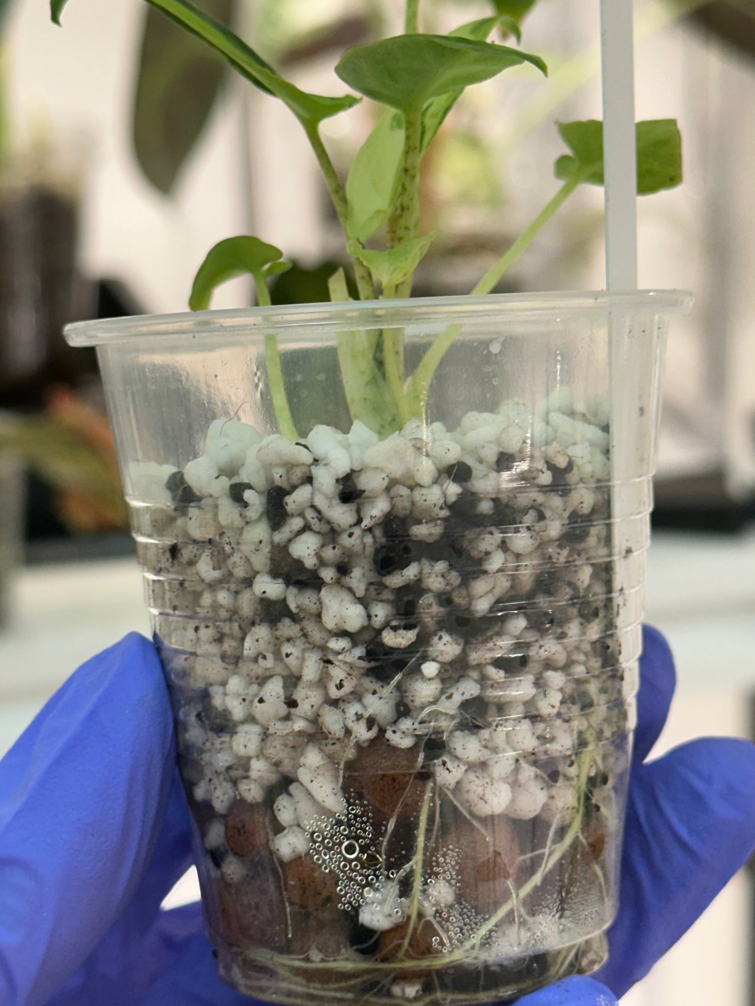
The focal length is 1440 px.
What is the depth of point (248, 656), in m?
0.173
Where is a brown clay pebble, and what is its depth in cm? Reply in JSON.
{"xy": [253, 908], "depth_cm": 17.9}
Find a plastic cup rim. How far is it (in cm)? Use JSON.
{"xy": [370, 315], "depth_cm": 16.4}
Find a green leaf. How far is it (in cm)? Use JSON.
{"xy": [424, 68], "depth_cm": 15.8}
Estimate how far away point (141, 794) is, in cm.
19.1
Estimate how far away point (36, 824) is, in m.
0.187
